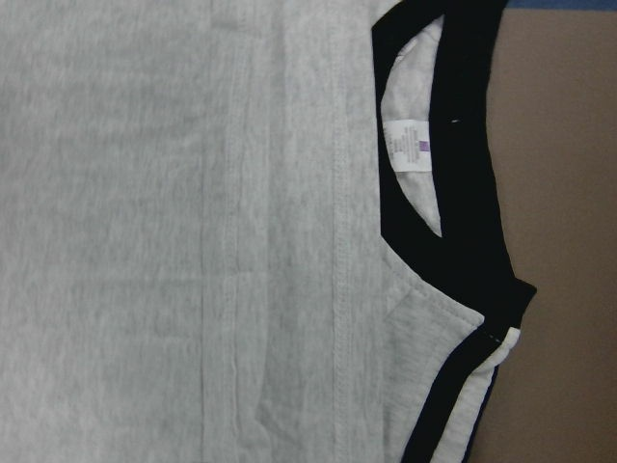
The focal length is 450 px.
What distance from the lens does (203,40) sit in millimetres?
224

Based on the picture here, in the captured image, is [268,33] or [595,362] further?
[268,33]

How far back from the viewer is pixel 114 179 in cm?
21.3

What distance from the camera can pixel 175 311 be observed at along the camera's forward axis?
0.203 meters

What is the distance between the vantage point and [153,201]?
0.693ft

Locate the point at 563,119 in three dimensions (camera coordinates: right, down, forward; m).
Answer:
(0.125, -0.055, 0.220)

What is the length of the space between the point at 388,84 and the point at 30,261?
19.0 cm

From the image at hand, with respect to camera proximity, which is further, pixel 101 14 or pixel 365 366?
pixel 101 14

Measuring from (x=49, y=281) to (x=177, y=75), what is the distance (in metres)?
0.115

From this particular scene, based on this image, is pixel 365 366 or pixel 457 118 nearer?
pixel 365 366

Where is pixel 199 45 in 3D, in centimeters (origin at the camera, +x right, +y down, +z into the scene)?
(-5.6, -9.2, 22.4)

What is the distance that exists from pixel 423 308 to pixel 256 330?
76 mm

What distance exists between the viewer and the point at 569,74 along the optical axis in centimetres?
22.4

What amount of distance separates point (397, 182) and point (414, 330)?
0.226 ft

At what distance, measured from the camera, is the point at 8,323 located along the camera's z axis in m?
0.202

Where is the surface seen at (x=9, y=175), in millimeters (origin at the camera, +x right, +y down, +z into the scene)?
(-144, -26, 212)

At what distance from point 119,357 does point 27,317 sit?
0.046 metres

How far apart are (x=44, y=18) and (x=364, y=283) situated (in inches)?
8.22

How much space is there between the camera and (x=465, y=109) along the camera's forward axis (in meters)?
0.219

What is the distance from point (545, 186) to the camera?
21.4 centimetres

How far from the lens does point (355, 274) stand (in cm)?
20.4
